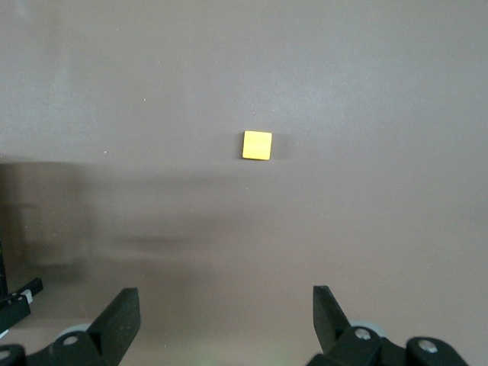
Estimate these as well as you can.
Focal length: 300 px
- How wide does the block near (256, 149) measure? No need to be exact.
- 5cm
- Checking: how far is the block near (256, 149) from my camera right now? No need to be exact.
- 55cm
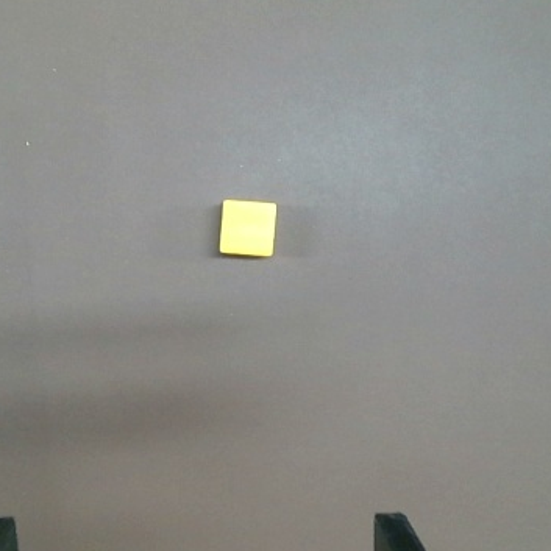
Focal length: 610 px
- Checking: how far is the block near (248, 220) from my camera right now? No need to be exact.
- 57cm
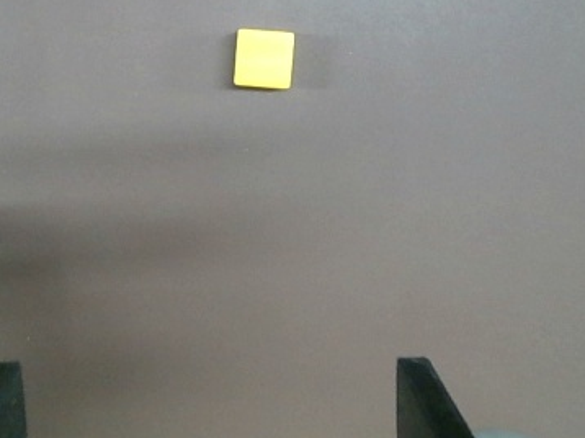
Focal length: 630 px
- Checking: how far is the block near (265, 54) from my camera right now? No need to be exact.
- 56cm
